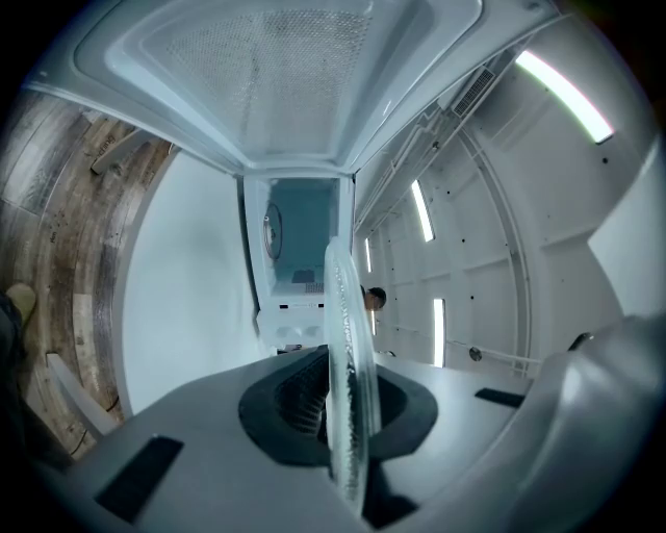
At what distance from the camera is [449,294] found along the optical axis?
2.73 m

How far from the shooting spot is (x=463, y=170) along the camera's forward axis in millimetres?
2079

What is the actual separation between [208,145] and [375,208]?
16.533 feet

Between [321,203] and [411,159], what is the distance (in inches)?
139.78

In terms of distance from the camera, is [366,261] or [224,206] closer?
[224,206]

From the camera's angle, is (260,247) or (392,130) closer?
(392,130)

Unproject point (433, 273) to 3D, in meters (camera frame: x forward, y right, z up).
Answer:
(3.185, 2.218, -0.132)

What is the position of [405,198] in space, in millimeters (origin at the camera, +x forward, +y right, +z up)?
(3889, 1939, 1897)

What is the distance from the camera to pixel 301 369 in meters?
0.07

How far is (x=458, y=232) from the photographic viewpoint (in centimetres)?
246.8

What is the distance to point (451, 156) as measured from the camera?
226.3 cm

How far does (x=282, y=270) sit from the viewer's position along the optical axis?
512 mm

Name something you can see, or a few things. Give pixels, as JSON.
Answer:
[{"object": "plate", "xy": [349, 343]}]

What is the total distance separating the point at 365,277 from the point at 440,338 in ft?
12.31

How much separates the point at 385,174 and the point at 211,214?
439.5cm

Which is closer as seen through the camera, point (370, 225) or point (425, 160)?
point (425, 160)

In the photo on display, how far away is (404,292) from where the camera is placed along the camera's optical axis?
4.29 meters

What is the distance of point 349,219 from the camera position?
0.32 metres
